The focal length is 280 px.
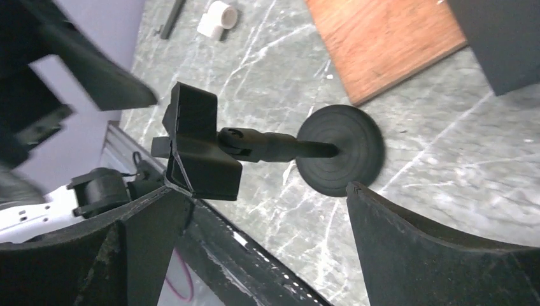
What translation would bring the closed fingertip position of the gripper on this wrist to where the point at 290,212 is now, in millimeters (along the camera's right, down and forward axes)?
(26, 64, 226)

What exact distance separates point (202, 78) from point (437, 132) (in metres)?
0.38

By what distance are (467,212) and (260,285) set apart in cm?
28.4

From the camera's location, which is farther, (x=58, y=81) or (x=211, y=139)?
(x=58, y=81)

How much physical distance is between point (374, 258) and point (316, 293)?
281mm

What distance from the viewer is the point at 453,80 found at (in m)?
0.27

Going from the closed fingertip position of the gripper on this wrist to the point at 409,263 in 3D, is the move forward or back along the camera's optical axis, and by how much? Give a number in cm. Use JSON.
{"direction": "back", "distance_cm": 7.1}

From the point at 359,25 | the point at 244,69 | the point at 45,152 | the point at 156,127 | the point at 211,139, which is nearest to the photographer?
the point at 211,139

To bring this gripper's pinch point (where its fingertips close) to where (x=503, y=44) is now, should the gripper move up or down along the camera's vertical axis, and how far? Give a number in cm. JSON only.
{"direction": "up", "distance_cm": 9.2}

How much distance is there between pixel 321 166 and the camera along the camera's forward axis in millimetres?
331

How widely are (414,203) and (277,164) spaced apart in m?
0.18

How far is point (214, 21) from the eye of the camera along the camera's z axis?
0.43m

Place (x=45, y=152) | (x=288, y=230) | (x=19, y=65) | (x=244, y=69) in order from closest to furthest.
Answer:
(x=19, y=65) → (x=288, y=230) → (x=244, y=69) → (x=45, y=152)

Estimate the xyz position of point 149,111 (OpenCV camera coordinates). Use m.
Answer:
(-0.272, -0.088, 0.598)

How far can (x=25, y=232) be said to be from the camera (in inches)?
15.13

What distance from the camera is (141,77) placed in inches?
24.47

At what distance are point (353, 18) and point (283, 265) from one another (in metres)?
0.33

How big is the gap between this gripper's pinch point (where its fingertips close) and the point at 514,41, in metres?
0.18

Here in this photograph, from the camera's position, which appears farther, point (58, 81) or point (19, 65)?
point (58, 81)

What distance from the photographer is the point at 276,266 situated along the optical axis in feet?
1.27

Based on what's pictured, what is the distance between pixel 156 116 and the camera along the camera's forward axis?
0.58 meters

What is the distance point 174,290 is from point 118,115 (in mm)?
454

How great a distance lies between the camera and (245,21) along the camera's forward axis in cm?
43.1

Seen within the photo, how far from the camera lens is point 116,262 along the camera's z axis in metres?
0.09

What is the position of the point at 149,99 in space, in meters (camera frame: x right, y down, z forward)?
(-0.089, -0.037, 0.197)

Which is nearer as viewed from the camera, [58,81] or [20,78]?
[20,78]

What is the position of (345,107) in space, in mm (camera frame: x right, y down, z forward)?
(81, -51, 320)
